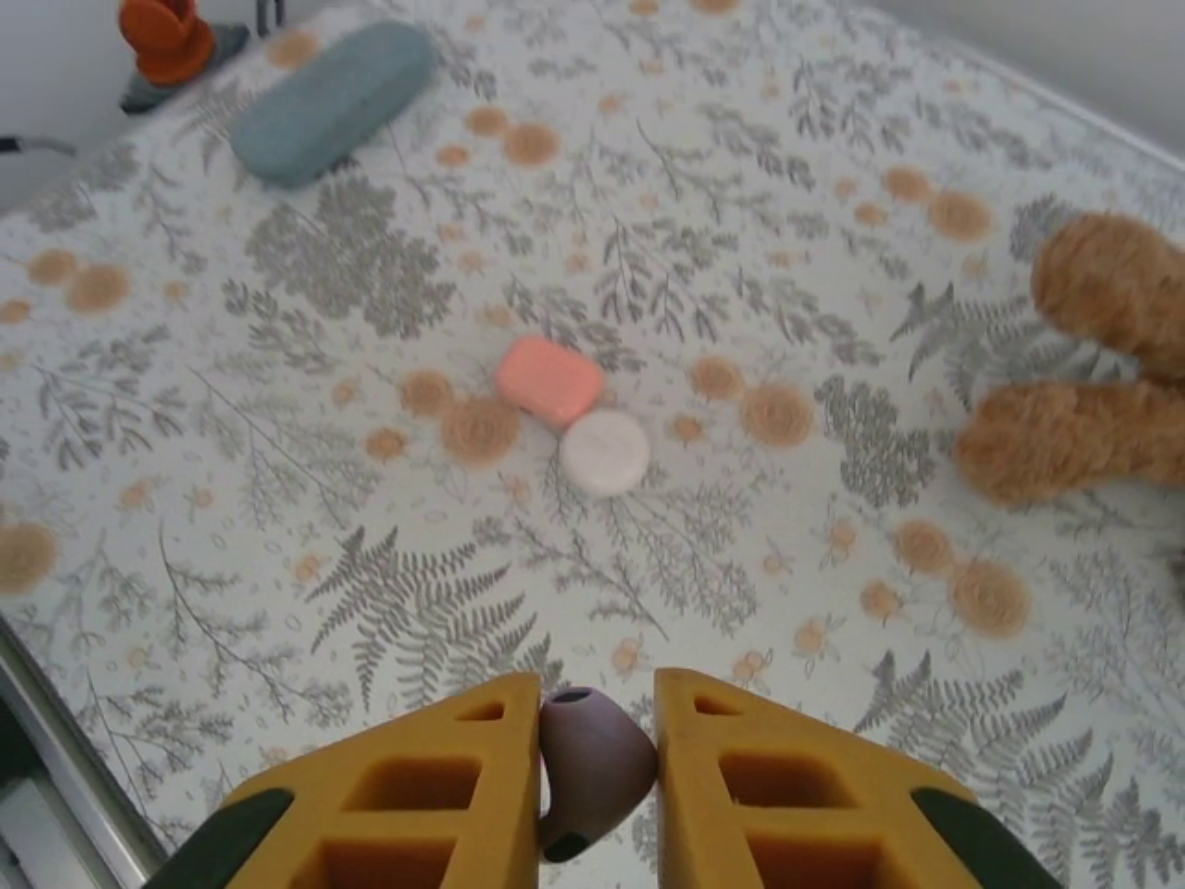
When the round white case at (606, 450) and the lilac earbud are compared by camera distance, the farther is the round white case.
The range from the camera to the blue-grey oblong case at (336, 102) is 49.3 cm.
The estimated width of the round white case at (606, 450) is 4.9 cm.
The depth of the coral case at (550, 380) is 41.7 cm.
